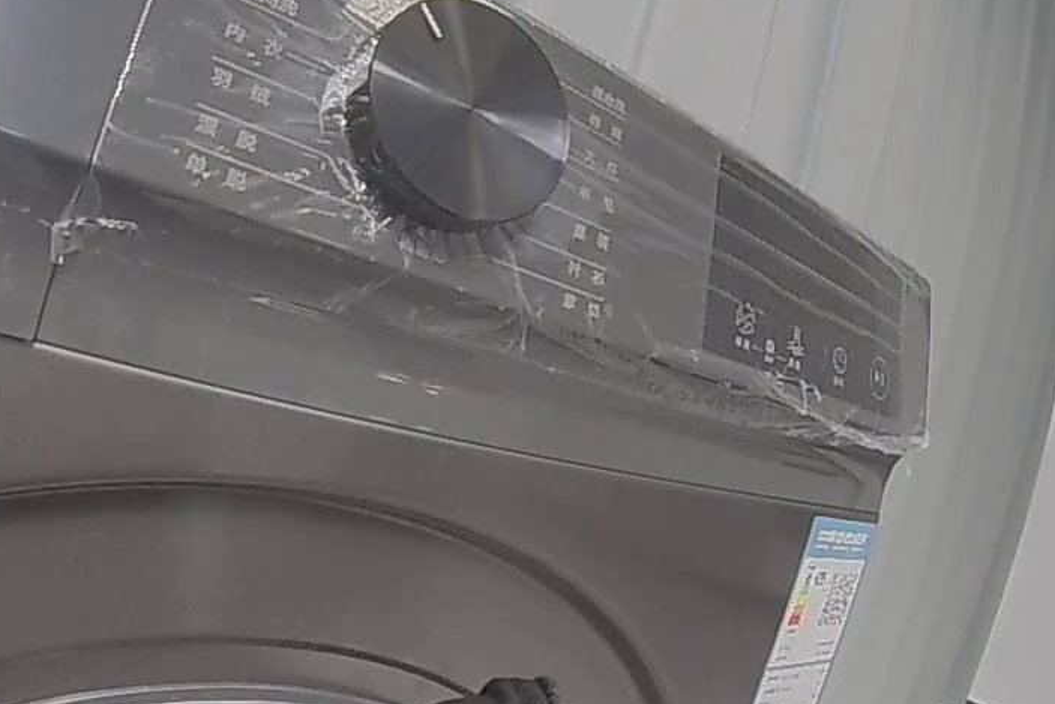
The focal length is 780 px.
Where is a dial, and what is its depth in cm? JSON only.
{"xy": [455, 113], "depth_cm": 18.8}
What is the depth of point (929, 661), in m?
1.784
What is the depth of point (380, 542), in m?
0.215
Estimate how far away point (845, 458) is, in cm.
33.2
